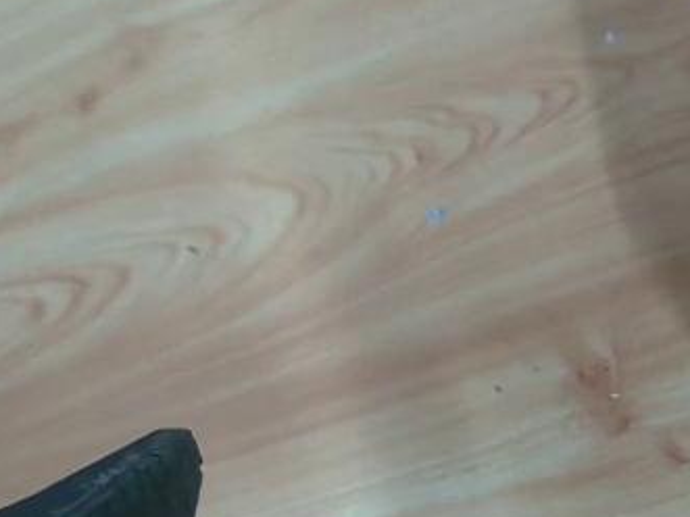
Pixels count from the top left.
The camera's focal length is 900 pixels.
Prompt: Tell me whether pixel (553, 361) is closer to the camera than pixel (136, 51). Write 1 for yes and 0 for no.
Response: 1

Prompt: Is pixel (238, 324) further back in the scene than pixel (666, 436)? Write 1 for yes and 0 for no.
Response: 1

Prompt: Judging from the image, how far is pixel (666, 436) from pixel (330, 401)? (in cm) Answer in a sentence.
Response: The segment joining pixel (666, 436) and pixel (330, 401) has a length of 11 cm.

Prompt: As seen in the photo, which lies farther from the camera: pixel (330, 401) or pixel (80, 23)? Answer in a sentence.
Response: In terms of distance to the camera, between pixel (330, 401) and pixel (80, 23) the larger belongs to pixel (80, 23).

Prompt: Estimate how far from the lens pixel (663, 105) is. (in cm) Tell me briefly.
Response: In camera coordinates, pixel (663, 105) has a depth of 29 cm.

